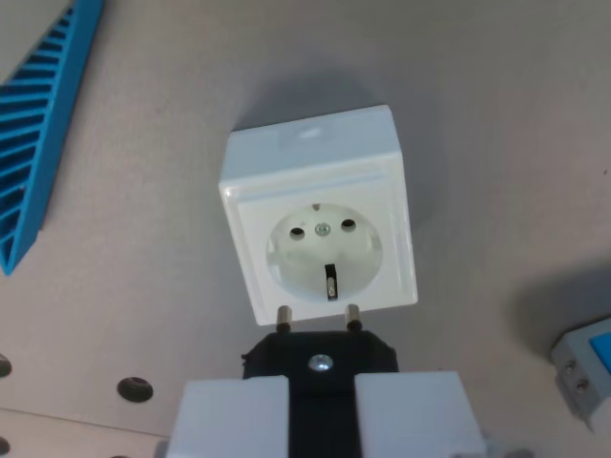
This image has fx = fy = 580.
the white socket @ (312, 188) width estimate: 6 cm
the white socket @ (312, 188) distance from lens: 18 cm
